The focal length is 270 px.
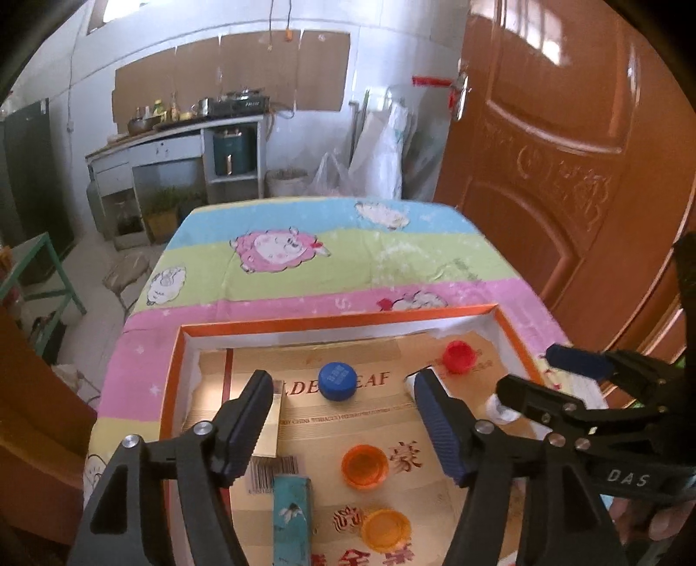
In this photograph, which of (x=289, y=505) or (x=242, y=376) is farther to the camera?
(x=242, y=376)

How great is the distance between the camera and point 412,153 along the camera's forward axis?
1357 mm

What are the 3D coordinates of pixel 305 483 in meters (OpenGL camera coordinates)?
(-0.024, -0.107, -0.133)

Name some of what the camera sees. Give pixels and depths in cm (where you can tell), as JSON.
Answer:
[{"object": "shallow orange-rimmed cardboard tray", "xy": [330, 322], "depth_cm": 21.6}, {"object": "brown door", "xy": [565, 173]}, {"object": "green stool", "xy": [60, 271]}, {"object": "striped cartoon-sheep cloth", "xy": [304, 243], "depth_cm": 35.1}, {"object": "blue cap", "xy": [337, 380], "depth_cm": 19.0}]

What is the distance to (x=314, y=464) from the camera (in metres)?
0.153

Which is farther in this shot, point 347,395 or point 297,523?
point 347,395

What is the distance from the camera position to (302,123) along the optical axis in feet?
4.973

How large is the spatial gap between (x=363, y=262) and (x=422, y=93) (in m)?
1.727

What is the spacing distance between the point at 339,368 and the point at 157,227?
5.830 ft

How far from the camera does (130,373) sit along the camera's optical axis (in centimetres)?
17.9

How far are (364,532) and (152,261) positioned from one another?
1.730 metres

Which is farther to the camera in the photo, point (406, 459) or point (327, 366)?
point (327, 366)

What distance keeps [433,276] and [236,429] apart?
11.79 inches

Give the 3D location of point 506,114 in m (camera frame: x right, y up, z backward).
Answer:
(0.454, 0.536, -0.509)

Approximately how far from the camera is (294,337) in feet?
0.717

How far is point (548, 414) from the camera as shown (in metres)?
0.093

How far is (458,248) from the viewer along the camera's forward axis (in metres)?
0.390

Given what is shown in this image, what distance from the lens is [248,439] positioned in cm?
7.9
